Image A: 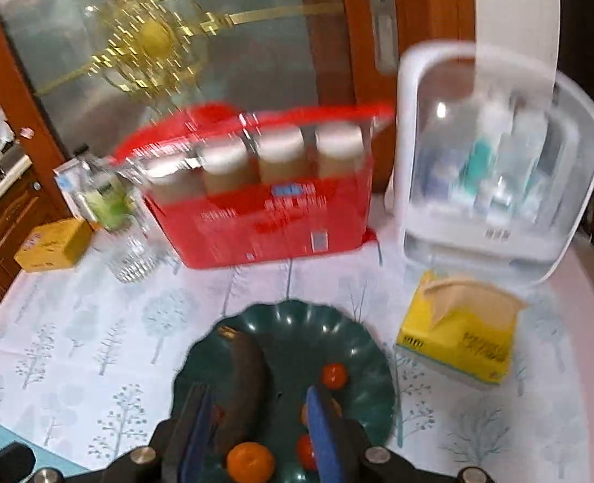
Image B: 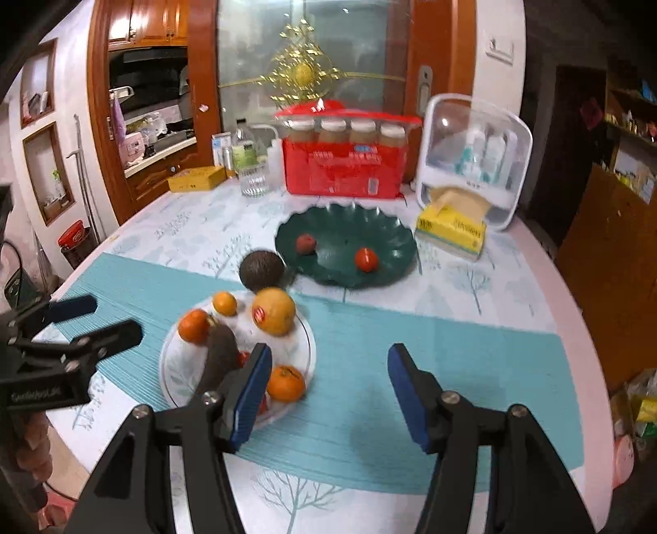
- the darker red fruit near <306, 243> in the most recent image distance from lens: 15.8 inches
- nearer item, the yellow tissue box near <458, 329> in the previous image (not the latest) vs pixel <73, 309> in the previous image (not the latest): the yellow tissue box near <458, 329> in the previous image (not the latest)
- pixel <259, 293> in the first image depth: 17.7 inches
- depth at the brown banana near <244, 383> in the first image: 12.4 inches
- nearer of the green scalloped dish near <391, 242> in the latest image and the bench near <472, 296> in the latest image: the bench
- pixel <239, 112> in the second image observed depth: 26.1 inches
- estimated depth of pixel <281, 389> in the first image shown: 13.3 inches
